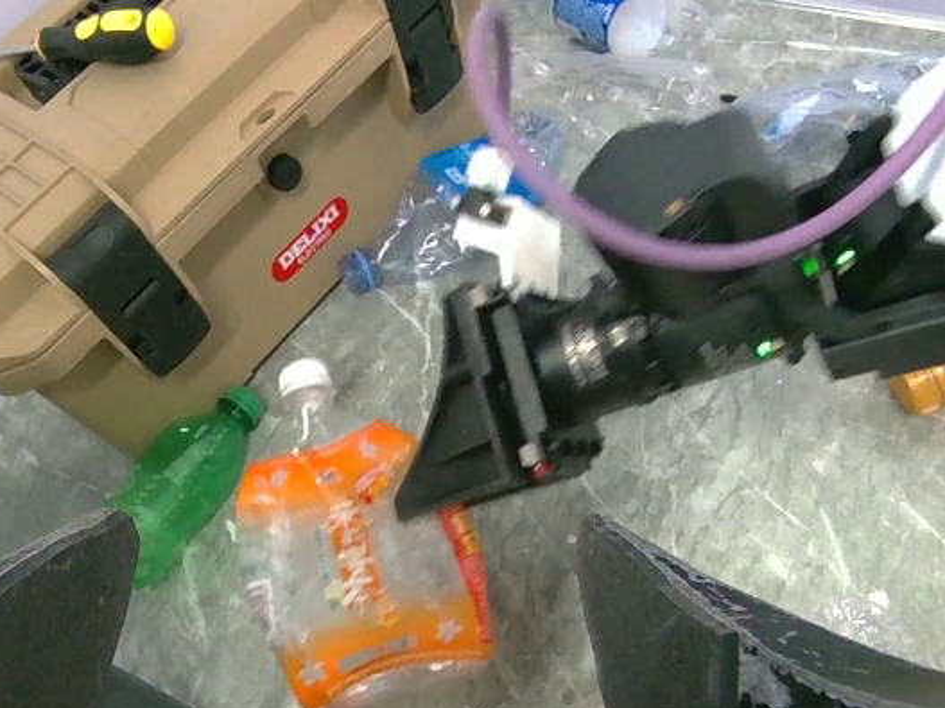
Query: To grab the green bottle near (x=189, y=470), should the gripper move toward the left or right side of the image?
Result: left
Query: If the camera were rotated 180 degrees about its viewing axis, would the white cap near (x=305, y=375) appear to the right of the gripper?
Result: yes
